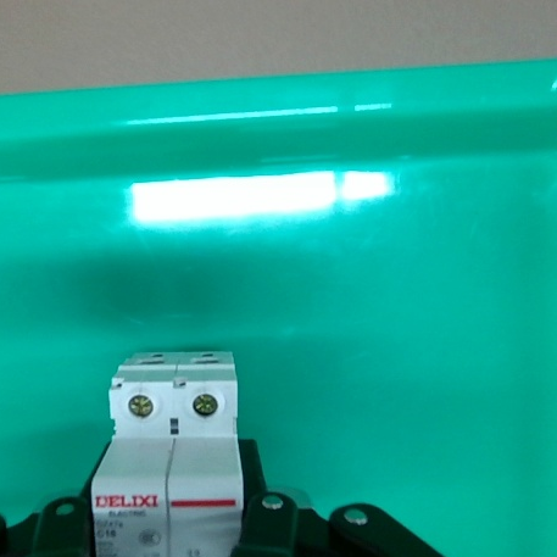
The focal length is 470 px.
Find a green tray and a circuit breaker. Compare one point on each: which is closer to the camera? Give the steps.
Green tray: at (380, 234), depth ≈ 18.1 cm
Circuit breaker: at (168, 478), depth ≈ 11.3 cm
Comparison: 11.3 < 18.1
Answer: circuit breaker
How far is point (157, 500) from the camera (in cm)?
11.0
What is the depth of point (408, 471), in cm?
19.3
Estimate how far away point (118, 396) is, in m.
0.129
